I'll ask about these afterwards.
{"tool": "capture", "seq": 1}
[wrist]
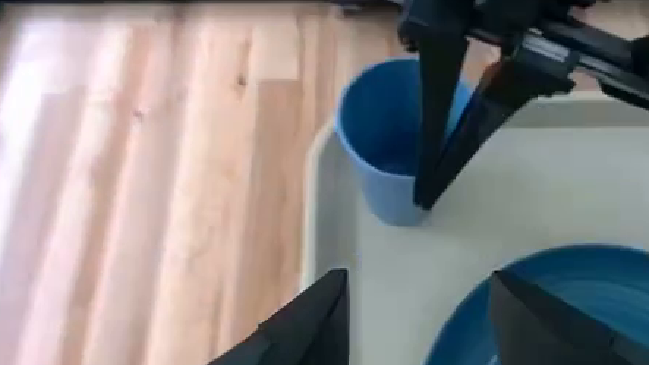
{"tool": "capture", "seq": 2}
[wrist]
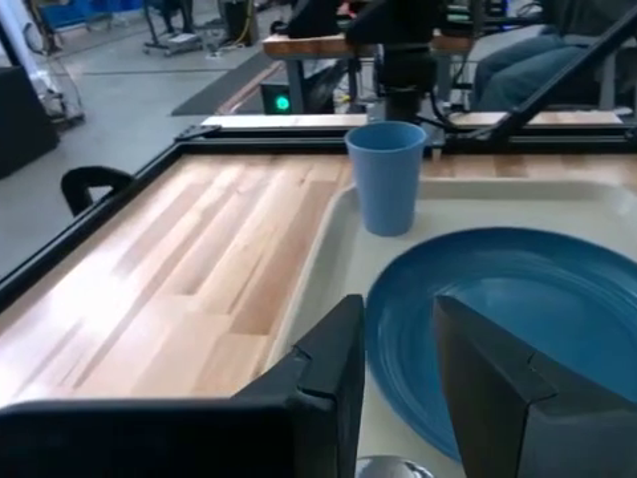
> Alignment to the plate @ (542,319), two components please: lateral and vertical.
Adjust 13.2 cm to the right and 12.6 cm down.
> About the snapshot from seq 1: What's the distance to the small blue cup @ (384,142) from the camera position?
32.1 cm from the camera.
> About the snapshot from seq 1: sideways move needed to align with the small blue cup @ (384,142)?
1.4 cm to the left, approximately.
